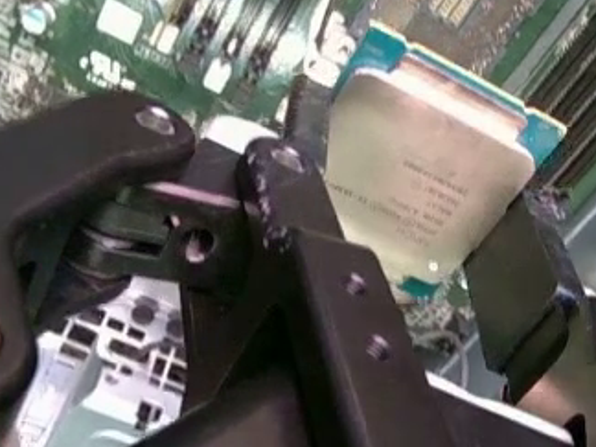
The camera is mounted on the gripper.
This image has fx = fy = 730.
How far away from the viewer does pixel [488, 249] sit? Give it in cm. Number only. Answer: 15.0
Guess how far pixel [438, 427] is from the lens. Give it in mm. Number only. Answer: 71
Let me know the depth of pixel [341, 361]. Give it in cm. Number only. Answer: 7.3
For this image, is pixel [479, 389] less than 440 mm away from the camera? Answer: yes
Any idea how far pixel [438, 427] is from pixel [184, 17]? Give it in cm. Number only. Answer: 20.7
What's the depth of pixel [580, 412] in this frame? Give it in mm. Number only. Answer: 95
